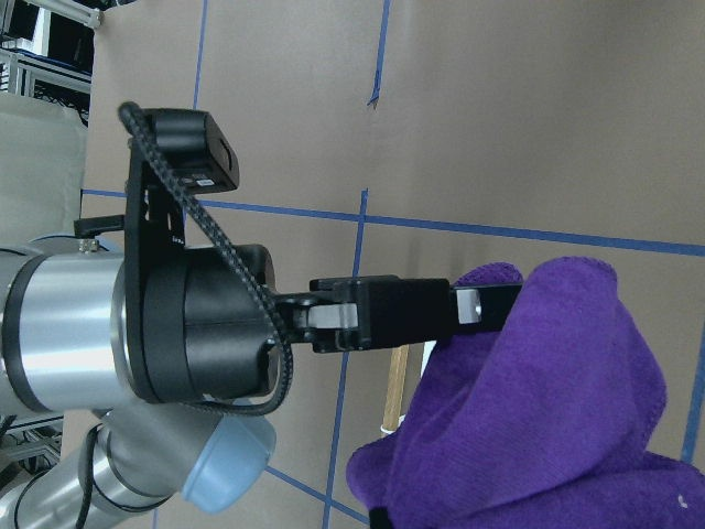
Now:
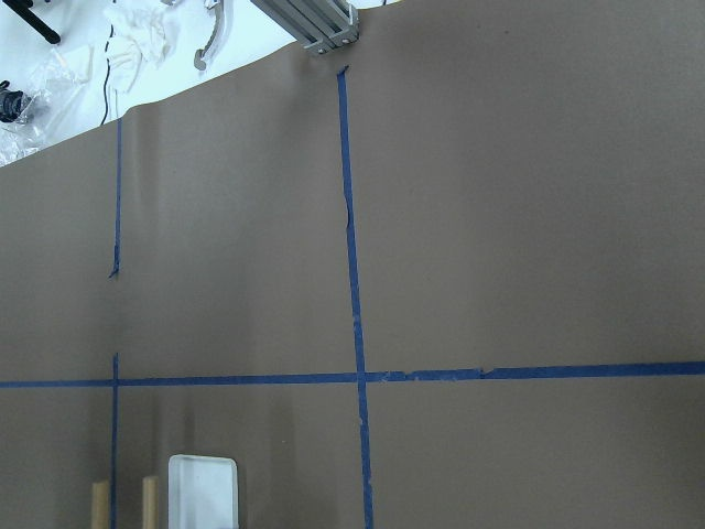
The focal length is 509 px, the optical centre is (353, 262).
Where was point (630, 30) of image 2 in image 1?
out of view
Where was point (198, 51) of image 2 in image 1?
out of view
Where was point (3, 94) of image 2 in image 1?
out of view
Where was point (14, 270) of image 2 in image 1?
[240, 87]
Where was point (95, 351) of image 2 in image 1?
[338, 182]
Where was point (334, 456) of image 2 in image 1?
[656, 334]
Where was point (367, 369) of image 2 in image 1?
out of view
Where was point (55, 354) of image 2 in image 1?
[287, 180]
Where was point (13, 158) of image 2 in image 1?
out of view
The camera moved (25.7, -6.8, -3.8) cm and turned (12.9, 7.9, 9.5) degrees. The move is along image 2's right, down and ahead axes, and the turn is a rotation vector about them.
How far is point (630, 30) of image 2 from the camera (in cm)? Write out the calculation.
Same point in image 1: out of view, so can't triangulate
Estimated depth ≈ 43.6 cm
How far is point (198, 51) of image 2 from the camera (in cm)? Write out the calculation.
Same point in image 1: out of view, so can't triangulate
Estimated depth ≈ 85.3 cm
